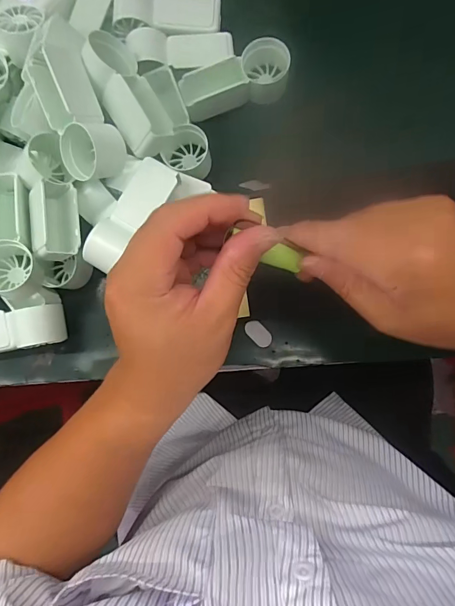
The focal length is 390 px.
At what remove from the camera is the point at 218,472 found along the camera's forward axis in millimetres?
313

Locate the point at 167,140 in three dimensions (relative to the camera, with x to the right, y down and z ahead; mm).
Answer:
(-53, -144, 345)

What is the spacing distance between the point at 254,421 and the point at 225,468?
0.258 ft

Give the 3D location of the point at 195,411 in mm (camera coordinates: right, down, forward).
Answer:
(-38, 131, 468)

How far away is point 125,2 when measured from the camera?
0.33 metres

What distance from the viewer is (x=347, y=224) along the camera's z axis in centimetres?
20.1

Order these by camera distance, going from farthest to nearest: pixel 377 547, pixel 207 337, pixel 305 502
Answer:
pixel 305 502, pixel 377 547, pixel 207 337

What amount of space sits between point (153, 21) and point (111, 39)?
5.8 cm

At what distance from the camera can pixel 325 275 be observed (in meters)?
0.22

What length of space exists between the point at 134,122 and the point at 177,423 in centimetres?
33.2

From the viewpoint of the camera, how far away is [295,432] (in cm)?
35.8

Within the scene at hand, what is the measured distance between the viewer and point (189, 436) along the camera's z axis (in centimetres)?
47.3

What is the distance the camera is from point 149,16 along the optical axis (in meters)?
0.34

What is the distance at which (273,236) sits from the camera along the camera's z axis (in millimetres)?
199

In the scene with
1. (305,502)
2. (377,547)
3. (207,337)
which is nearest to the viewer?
(207,337)

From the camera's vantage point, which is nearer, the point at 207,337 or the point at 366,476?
the point at 207,337

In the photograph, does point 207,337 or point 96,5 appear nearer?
point 207,337

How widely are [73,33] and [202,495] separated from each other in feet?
1.22

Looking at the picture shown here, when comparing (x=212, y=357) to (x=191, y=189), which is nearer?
(x=212, y=357)

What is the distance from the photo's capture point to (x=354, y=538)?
257 mm

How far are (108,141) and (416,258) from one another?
0.24 metres

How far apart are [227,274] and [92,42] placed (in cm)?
22.4

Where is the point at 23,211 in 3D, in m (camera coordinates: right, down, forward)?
(-0.156, -0.070, 0.298)
